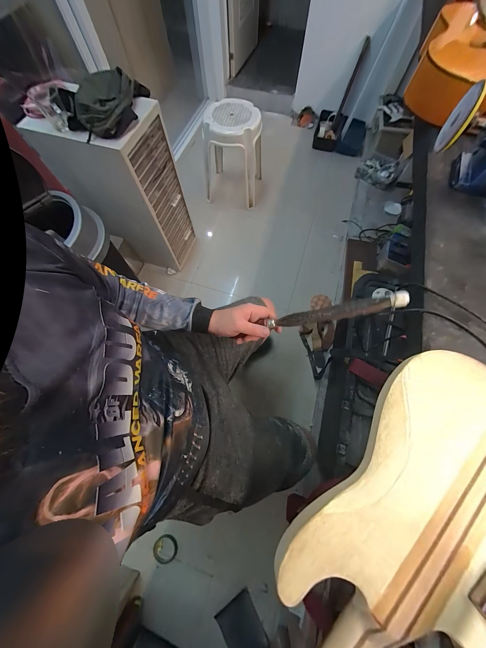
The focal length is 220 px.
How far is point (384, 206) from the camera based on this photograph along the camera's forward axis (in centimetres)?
152.6

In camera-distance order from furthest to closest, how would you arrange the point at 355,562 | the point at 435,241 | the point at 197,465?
the point at 435,241 > the point at 197,465 > the point at 355,562

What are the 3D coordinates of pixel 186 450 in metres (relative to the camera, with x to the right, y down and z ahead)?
(-0.095, 0.212, 0.365)

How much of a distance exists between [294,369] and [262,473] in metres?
0.676

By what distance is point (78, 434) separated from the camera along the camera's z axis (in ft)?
0.684

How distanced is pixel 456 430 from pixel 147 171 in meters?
1.197

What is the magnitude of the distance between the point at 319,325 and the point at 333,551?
0.991 meters

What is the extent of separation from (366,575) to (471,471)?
0.203 metres

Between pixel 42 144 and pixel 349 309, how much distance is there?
121.6 cm

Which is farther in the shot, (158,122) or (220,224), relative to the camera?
(220,224)

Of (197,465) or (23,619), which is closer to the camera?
(23,619)

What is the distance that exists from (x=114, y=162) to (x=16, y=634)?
39.91 inches

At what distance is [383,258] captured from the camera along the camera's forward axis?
4.173 ft

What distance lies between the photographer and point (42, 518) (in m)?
0.168

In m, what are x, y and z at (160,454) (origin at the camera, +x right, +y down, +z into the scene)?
(-0.113, 0.177, 0.298)

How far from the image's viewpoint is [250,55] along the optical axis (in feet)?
5.404

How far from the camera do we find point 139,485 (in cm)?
25.2

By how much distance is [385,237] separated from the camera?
1345 millimetres

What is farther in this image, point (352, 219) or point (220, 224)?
point (220, 224)

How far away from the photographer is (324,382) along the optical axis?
1082 mm

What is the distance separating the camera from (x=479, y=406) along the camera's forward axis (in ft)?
1.110

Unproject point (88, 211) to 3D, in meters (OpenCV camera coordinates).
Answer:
(-0.589, -0.430, 0.833)

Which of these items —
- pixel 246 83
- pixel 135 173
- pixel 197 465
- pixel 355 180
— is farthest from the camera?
pixel 246 83
